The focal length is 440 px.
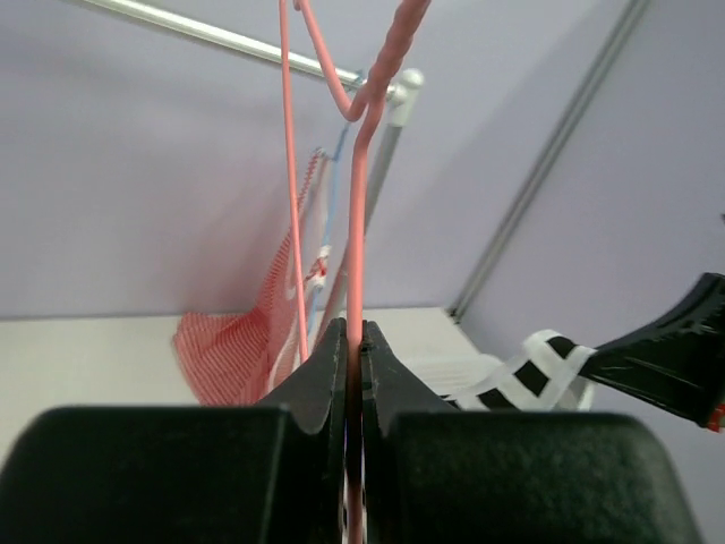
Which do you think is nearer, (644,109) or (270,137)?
(270,137)

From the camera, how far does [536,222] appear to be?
1033 millimetres

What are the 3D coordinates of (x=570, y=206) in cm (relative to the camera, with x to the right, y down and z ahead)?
(45.2, -15.2, 96.4)

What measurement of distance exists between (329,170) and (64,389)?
48.8 centimetres

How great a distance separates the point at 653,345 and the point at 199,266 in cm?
68.1

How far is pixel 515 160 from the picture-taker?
3.197ft

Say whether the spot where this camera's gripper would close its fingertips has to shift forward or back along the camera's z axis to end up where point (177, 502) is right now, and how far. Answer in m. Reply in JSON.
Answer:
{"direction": "back", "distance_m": 0.116}

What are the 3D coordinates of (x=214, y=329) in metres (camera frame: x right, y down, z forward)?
(-0.273, 0.097, 0.803)

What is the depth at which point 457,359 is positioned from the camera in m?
0.839

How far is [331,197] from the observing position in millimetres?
639

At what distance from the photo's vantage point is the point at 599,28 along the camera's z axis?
2.778 feet

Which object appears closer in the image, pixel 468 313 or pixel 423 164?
pixel 423 164

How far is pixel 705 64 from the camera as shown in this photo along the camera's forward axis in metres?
0.759

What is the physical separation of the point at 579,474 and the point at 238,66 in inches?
26.47

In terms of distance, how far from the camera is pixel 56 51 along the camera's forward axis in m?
0.505

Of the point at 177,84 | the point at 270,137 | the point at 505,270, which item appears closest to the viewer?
the point at 177,84

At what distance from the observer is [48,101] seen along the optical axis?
0.531 meters

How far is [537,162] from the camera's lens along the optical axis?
1010 millimetres

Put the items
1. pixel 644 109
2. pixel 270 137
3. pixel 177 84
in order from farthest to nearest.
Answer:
pixel 644 109, pixel 270 137, pixel 177 84

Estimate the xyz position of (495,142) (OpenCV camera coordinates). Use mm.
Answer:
(273, -278, 913)

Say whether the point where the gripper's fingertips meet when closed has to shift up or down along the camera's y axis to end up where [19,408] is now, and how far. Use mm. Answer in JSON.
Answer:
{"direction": "down", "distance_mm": 156}

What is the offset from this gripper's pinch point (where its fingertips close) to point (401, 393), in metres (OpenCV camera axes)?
(0.009, 0.004, -0.061)

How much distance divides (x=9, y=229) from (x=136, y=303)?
8.57 inches

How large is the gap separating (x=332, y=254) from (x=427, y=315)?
1.152 ft

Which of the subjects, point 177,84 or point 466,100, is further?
point 466,100

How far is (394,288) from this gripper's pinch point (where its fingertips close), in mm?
921

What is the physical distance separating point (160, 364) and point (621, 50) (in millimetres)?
1047
